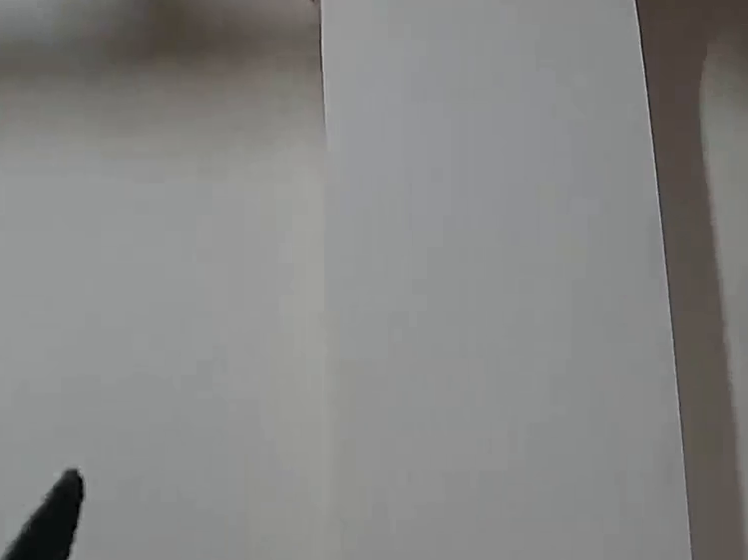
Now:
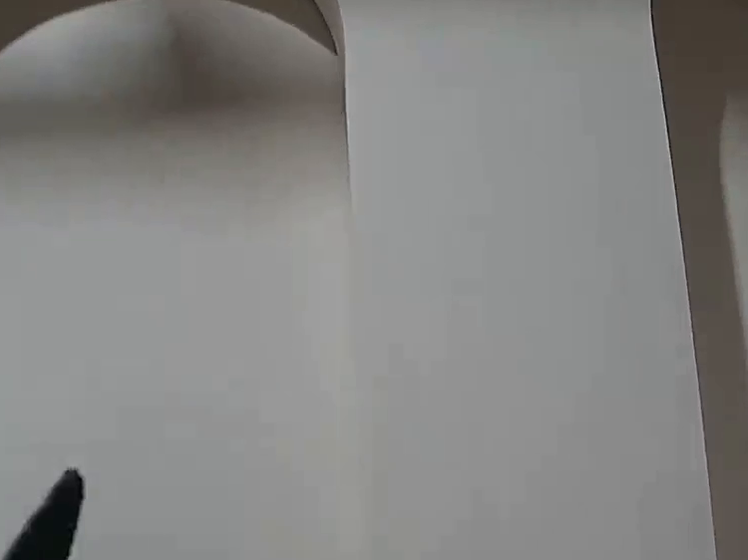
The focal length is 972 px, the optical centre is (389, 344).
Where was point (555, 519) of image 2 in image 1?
[527, 468]
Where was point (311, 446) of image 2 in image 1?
[286, 396]
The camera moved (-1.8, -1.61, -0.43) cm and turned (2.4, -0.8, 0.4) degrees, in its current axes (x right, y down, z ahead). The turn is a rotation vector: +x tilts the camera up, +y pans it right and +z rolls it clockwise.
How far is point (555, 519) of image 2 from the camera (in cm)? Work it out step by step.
Same point in image 1: (527, 468)
Lens distortion: small
Without the rotation = (527, 468) rotated by (-2.4, 0.8, -0.4) degrees = (543, 509)
Disparity in x = 543 − 555 = -12 px
Pixels from centre = 543 − 389 = 154 px
Depth = (focal length × move right − pixels from centre × move ahead) ÷ disparity = (972 × (-1.8) − 154 × (-0.43)) ÷ (-12) = (-1749.6 − (-66.22)) ÷ (-12) = -1683.38 ÷ (-12) = 140.3 cm
